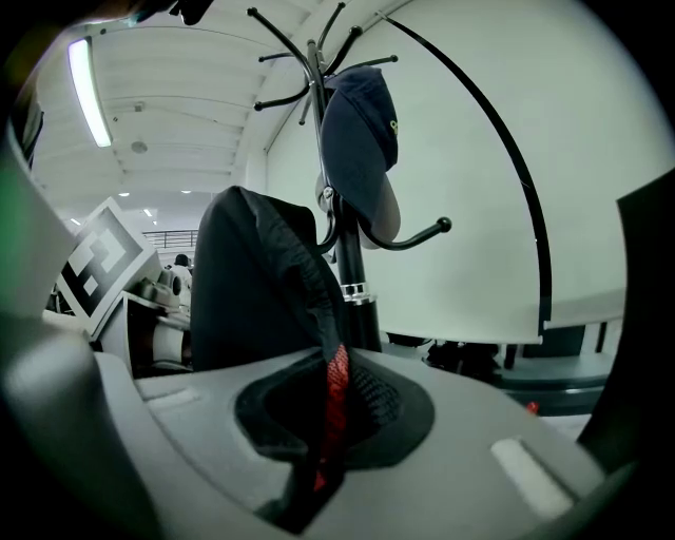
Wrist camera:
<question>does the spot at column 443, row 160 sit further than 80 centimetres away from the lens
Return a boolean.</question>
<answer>False</answer>
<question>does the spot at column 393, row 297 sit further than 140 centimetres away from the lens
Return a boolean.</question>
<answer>False</answer>
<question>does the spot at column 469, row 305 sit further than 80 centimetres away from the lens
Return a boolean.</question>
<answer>False</answer>
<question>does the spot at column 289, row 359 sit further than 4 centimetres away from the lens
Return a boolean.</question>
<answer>True</answer>
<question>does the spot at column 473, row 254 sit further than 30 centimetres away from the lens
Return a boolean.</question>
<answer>True</answer>
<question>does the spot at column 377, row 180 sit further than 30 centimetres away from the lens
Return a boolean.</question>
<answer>False</answer>
